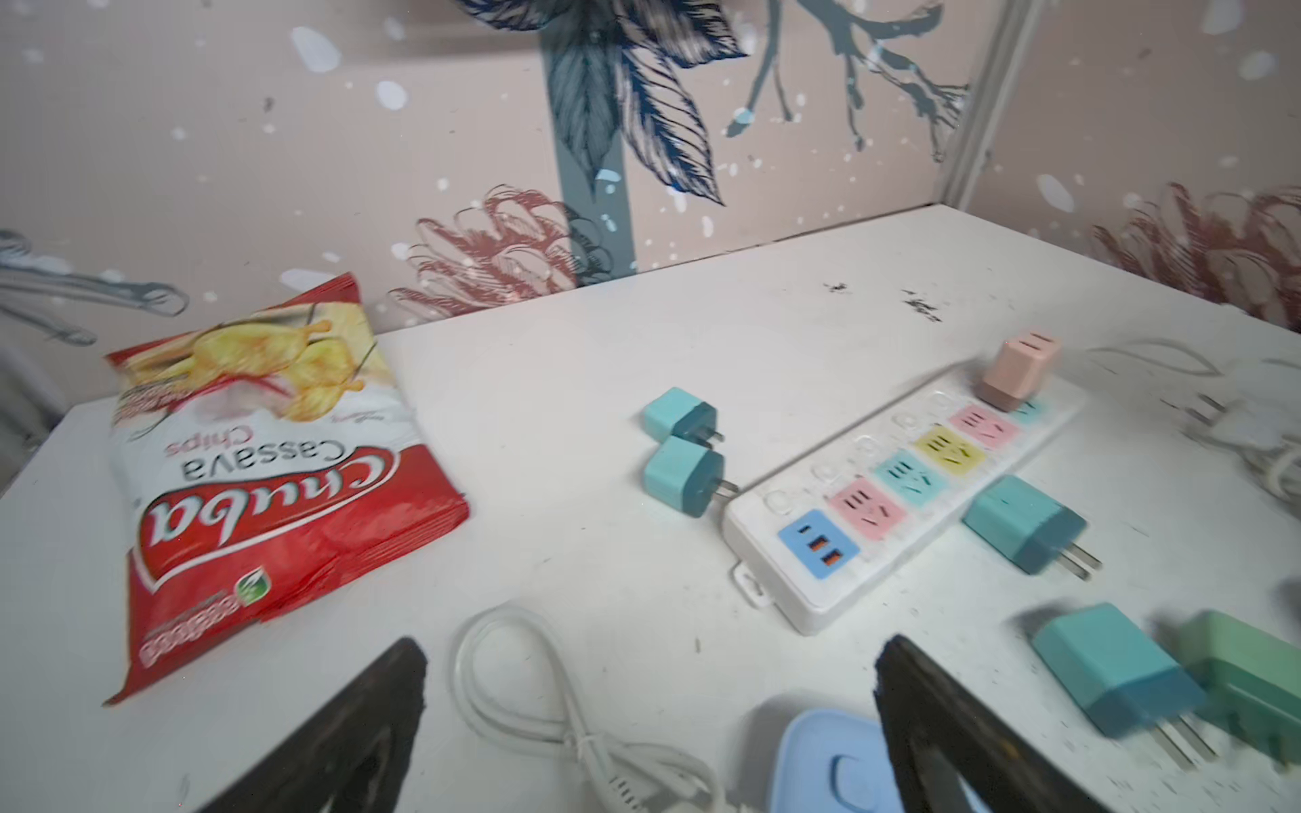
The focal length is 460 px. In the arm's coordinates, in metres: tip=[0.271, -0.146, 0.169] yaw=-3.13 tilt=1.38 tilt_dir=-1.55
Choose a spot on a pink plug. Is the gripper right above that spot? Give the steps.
Pink plug: pixel (1018, 370)
Going straight down, the gripper lands: below the picture
Gap right in the picture: about 0.260 m
Gap up in the picture: about 0.215 m
Picture right, in the arm's axes = (cos(yaw), sin(yaw)) = (cos(-3.13), sin(-3.13)) = (-1.000, -0.012)
Picture up, in the arm's axes = (-sin(yaw), cos(yaw)) = (0.012, -1.000)
Move = gap right * picture right + gap up * picture up = 0.260 * (-1.000, -0.012) + 0.215 * (0.012, -1.000) = (-0.257, -0.218) m
Target = tip + move = (0.271, -0.146) + (-0.257, -0.218) = (0.014, -0.364) m
Length of the move = sqrt((-0.257)^2 + (-0.218)^2) = 0.337 m
Lined up (within 0.02 m)? 0.337 >= 0.02, so no
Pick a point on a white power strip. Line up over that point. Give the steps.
White power strip: pixel (824, 529)
Going straight down, the gripper lands: below the picture
Gap right in the picture: about 0.103 m
Gap up in the picture: about 0.123 m
Picture right, in the arm's axes = (cos(yaw), sin(yaw)) = (cos(-3.13), sin(-3.13)) = (-1.000, -0.012)
Picture up, in the arm's axes = (-sin(yaw), cos(yaw)) = (0.012, -1.000)
Move = gap right * picture right + gap up * picture up = 0.103 * (-1.000, -0.012) + 0.123 * (0.012, -1.000) = (-0.102, -0.124) m
Target = tip + move = (0.271, -0.146) + (-0.102, -0.124) = (0.169, -0.270) m
Length of the move = sqrt((-0.102)^2 + (-0.124)^2) = 0.161 m
Lined up before the move (within 0.02 m)? 0.161 >= 0.02, so no
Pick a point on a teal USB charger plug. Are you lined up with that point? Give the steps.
Teal USB charger plug: pixel (1032, 529)
Going straight down, the gripper lands: below the picture
Gap right in the picture: about 0.226 m
Gap up in the picture: about 0.122 m
Picture right, in the arm's axes = (cos(yaw), sin(yaw)) = (cos(-3.13), sin(-3.13)) = (-1.000, -0.012)
Picture up, in the arm's axes = (-sin(yaw), cos(yaw)) = (0.012, -1.000)
Move = gap right * picture right + gap up * picture up = 0.226 * (-1.000, -0.012) + 0.122 * (0.012, -1.000) = (-0.225, -0.125) m
Target = tip + move = (0.271, -0.146) + (-0.225, -0.125) = (0.046, -0.271) m
Length of the move = sqrt((-0.225)^2 + (-0.125)^2) = 0.257 m
Lined up (within 0.02 m)? 0.257 >= 0.02, so no
